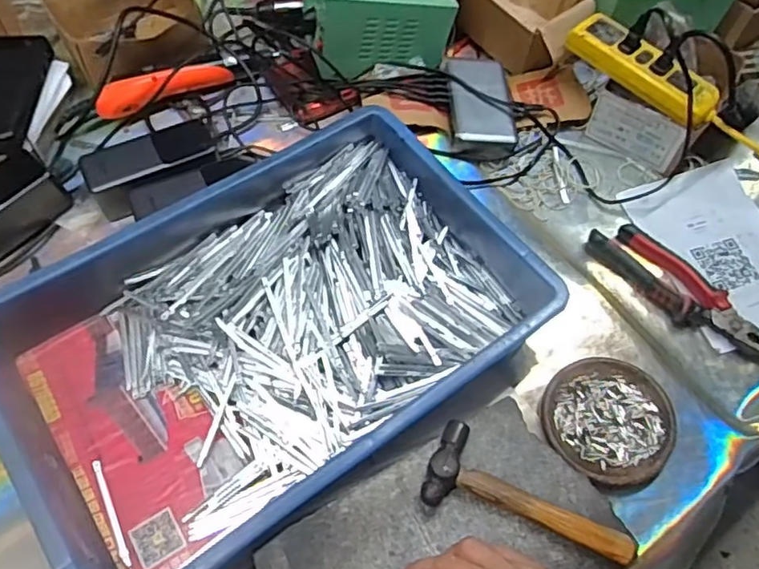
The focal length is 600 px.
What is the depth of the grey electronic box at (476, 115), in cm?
72.3
